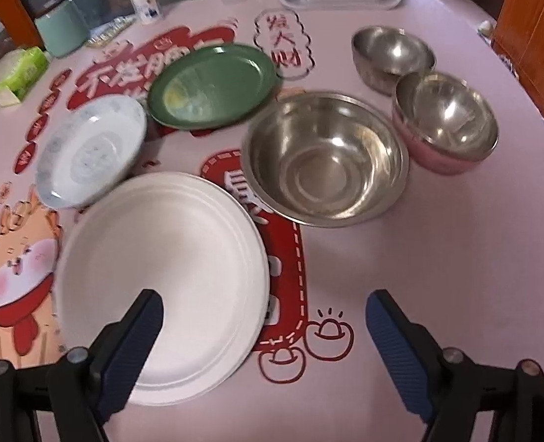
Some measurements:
If I'm looking through this camera, how far away is the green plate at [214, 88]?
37.3cm.
How far away from the viewer does point [247, 227] sit?
27.0cm.
how far away is the pink-sided steel bowl at [447, 122] from the camera in this shot
27.7cm.
Is the camera closer to the small steel bowl at [392, 56] than to point [223, 326]? (yes/no)
No.
distance camera the pale blue patterned plate at [90, 152]
34.6cm.
Depth check: which is nearer the camera, the large steel bowl at [328, 162] or point [470, 285]?
Point [470, 285].
What distance separates the large white plate at [165, 276] from the camera?
27.6cm.
